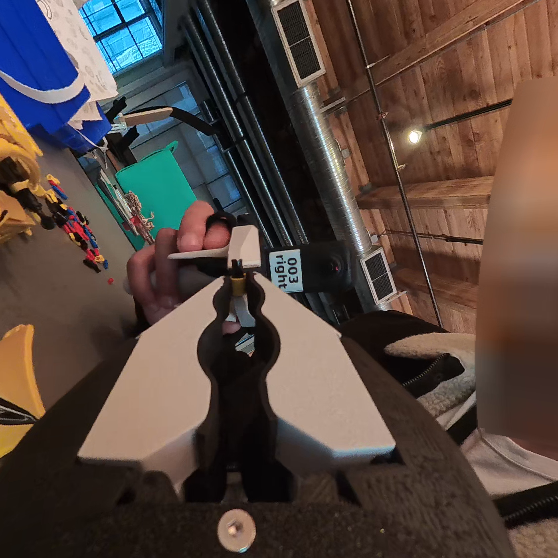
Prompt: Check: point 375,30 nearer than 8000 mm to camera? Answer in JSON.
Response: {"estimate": true}

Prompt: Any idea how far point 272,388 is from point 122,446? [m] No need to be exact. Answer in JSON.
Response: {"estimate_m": 0.04}

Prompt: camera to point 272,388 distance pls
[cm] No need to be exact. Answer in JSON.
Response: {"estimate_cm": 8}

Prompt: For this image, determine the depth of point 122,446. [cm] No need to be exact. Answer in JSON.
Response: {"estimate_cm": 6}

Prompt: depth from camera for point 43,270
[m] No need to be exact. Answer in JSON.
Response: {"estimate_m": 0.24}

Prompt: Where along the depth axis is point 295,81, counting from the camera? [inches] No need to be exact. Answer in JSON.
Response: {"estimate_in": 135}

